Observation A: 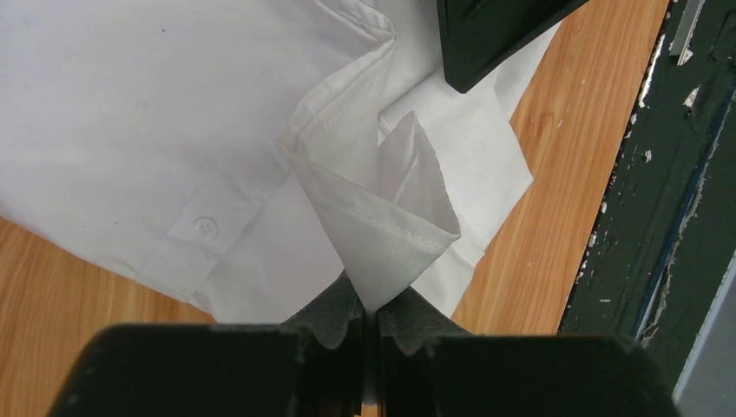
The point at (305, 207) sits two hundred twelve millimetres from the camera.
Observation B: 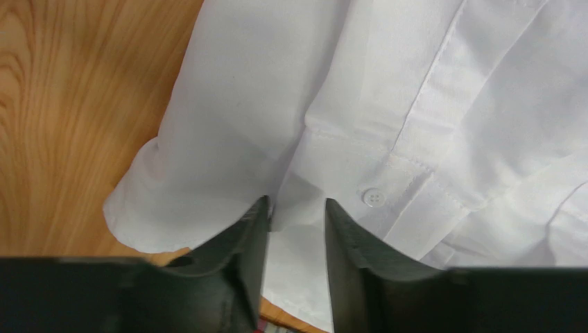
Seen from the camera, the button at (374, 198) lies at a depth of one hundred fifty-seven millimetres.
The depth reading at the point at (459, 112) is one hundred thirty-nine millimetres.
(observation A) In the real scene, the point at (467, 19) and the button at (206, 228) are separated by one hundred seventy-one millimetres, point to point.
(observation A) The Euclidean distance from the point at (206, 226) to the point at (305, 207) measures fifty-eight millimetres.
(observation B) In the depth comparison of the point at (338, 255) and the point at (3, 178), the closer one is the point at (338, 255).
